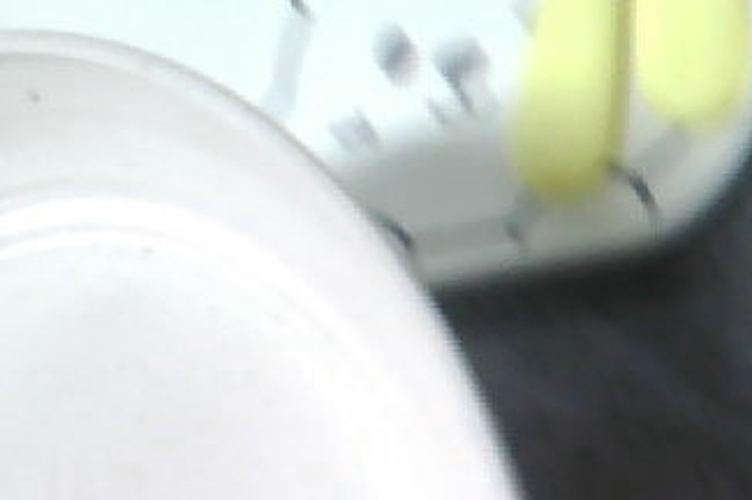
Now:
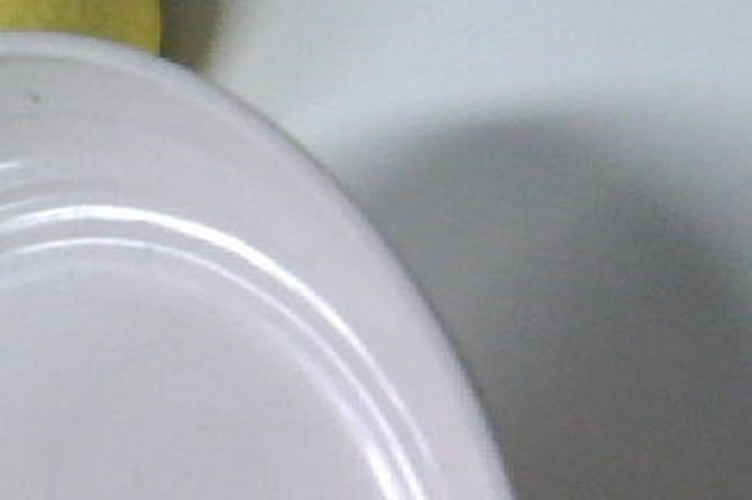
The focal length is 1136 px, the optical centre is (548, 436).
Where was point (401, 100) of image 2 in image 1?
out of view
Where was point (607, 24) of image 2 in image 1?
out of view
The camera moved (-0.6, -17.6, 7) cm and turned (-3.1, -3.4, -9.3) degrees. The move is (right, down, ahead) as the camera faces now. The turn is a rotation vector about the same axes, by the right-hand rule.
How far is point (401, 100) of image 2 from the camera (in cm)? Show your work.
In image 1: out of view, so can't triangulate
Depth ≈ 24.7 cm
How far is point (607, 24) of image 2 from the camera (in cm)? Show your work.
In image 1: out of view, so can't triangulate
Depth ≈ 22.7 cm
